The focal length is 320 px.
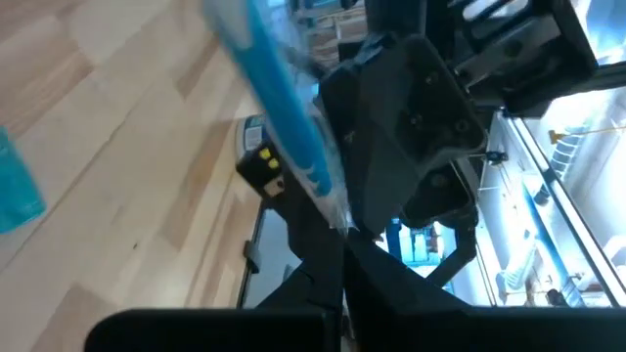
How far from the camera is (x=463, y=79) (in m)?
0.144

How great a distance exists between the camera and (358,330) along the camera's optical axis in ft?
0.268

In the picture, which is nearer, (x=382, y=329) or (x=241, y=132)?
(x=382, y=329)

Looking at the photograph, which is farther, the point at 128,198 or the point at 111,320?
the point at 128,198

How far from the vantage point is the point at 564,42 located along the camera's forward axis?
12.9cm

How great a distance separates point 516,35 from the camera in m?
0.130

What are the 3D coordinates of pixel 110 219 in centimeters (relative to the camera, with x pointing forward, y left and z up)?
(25.7, 16.8, -3.3)

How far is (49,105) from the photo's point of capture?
0.220 m

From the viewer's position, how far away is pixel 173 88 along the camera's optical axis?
0.358 metres

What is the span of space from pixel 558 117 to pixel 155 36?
12.233 ft

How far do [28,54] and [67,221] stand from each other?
0.116m

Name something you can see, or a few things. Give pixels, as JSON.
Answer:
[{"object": "wrapped blue toothbrush", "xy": [328, 201]}]

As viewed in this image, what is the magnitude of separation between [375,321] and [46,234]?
238 millimetres

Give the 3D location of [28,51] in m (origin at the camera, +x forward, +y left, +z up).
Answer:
(0.212, 0.193, 0.086)

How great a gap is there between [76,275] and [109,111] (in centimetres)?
13.4

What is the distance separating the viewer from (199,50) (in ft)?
1.372

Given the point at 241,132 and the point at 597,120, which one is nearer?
the point at 241,132

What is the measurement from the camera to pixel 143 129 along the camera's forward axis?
1.001 feet
